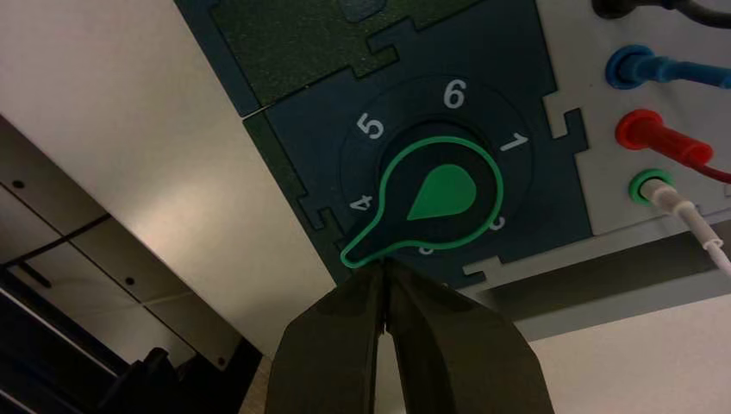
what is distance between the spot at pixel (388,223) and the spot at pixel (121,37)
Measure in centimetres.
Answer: Roughly 20.3 cm.
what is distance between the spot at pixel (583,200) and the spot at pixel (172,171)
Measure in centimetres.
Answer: Roughly 24.2 cm.
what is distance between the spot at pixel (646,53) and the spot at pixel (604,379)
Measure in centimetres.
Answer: Roughly 27.6 cm.
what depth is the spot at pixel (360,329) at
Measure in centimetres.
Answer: Roughly 8.1 cm.
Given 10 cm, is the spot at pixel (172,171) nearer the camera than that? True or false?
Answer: False.
